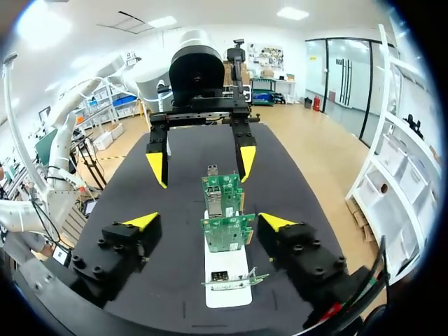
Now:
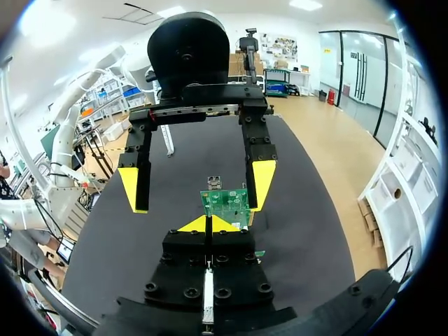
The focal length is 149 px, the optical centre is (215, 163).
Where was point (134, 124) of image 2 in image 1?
[154, 124]
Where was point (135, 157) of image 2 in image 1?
[160, 146]
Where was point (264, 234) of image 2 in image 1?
[254, 220]
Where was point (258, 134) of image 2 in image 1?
[243, 130]
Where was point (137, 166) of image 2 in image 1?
[162, 152]
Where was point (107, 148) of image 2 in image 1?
[97, 157]
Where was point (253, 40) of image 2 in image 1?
[241, 51]
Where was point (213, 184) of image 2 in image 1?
[212, 170]
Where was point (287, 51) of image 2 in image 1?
[273, 60]
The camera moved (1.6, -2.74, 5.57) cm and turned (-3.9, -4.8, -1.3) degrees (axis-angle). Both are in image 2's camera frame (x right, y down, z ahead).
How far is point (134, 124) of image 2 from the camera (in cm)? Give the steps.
Same point in image 1: (154, 124)
Lens distortion: too large to triangulate
Depth by eye ~ 12.8 cm
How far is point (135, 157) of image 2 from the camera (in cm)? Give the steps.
Same point in image 1: (160, 146)
Lens distortion: too large to triangulate
Depth by eye ~ 11.1 cm
